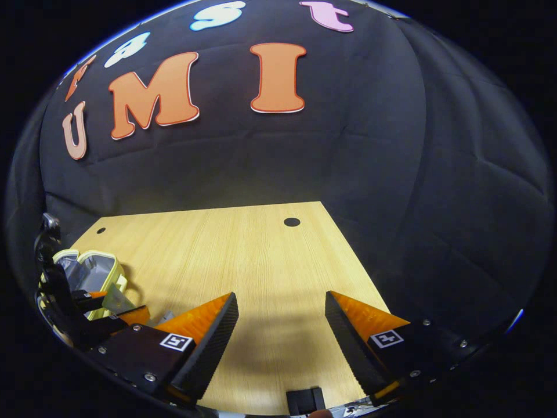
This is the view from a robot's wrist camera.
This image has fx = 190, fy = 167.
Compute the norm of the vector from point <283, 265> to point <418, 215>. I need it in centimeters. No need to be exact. approx. 51 cm
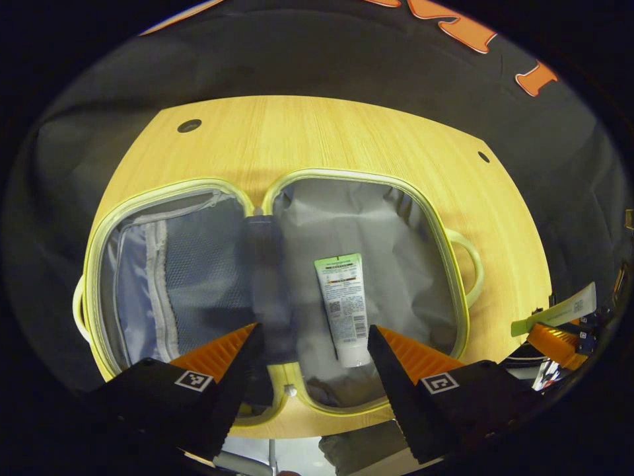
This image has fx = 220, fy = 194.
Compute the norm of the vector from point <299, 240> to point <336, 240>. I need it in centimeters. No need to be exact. approx. 5 cm
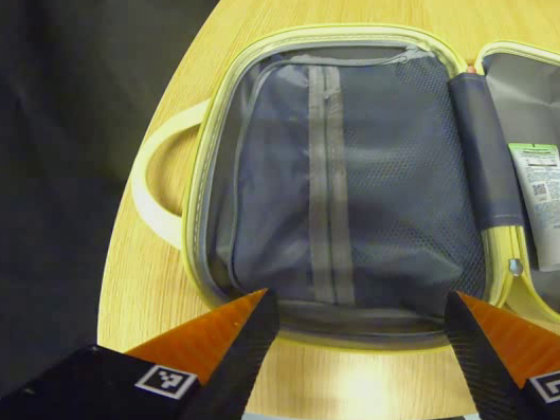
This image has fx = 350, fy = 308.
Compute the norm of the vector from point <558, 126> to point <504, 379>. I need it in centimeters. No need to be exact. approx. 37 cm
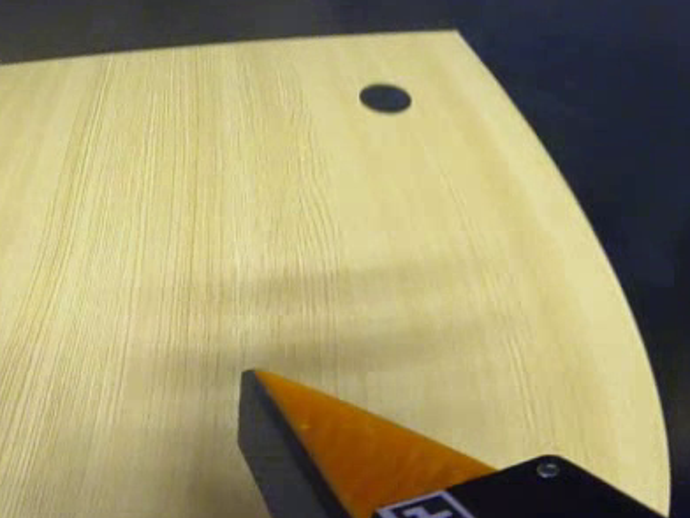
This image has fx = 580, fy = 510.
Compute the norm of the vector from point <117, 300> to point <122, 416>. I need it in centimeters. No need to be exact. approx. 11 cm
